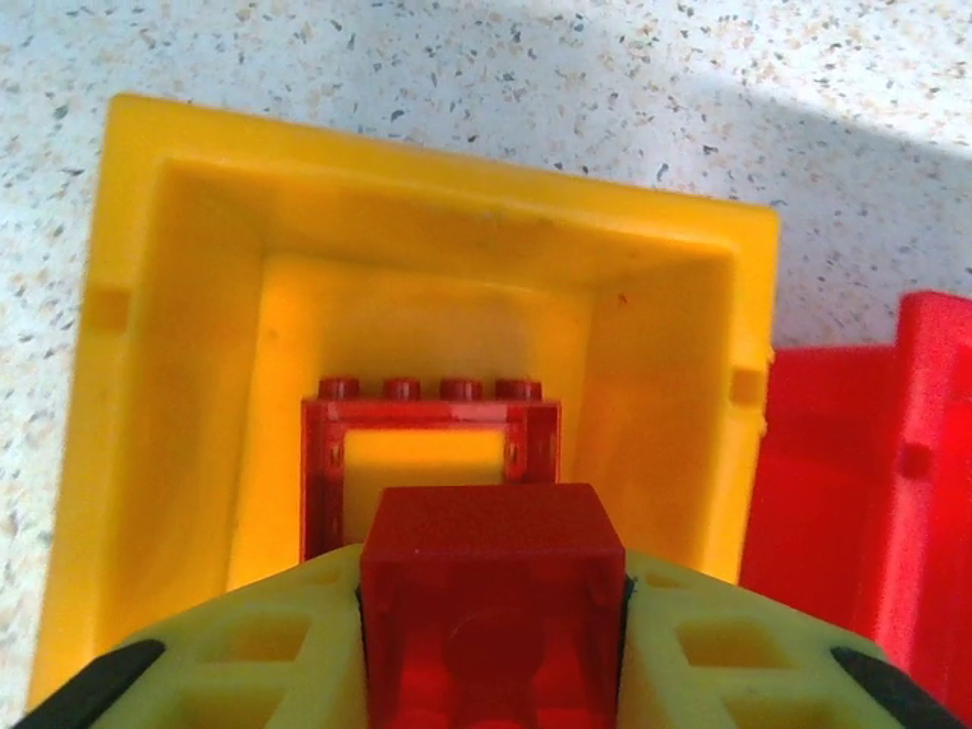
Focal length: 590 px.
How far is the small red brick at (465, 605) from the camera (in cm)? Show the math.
True span ≈ 3.1 cm
Opposite edges: (362, 605), (624, 605)
Span in the image = 624 - 362 = 262 px
Distance from the camera = focal length × true span / span in the image = 590 × 3.1 / 262 = 7.0 cm
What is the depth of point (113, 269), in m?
0.092
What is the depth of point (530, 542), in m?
0.072
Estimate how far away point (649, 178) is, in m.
0.191
